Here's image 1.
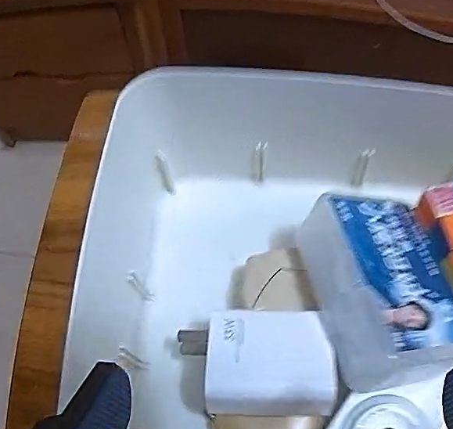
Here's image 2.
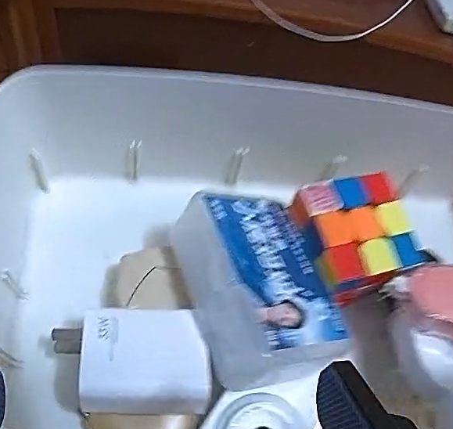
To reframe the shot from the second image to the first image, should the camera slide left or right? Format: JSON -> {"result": "left"}
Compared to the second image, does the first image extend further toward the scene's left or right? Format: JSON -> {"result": "left"}
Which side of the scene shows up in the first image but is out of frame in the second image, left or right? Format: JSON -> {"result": "left"}
